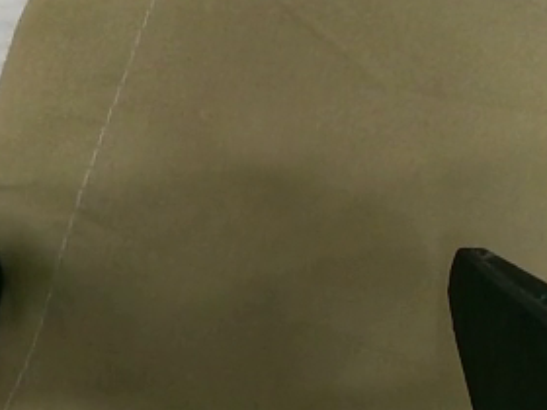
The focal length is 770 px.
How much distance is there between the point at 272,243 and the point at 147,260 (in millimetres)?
25

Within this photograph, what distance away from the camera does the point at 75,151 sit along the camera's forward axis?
14.7 centimetres

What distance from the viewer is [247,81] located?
15.1cm

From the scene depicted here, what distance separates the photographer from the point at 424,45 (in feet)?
0.514

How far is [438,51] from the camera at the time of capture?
157 millimetres

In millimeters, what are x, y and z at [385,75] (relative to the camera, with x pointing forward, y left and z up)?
(156, -23, 27)

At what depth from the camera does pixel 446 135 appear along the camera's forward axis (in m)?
0.159

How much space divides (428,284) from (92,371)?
2.80 inches

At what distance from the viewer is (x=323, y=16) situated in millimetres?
152

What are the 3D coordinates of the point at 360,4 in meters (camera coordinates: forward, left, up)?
(0.153, -0.018, 0.040)

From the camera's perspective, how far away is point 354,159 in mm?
156

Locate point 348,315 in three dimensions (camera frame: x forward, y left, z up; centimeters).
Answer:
(15.9, -1.5, -2.3)

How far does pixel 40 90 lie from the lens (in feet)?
0.476

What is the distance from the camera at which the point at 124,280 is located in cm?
15.1

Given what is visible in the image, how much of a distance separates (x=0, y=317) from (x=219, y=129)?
0.056m

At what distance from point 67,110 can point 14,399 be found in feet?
0.189

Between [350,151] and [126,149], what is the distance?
1.78 inches
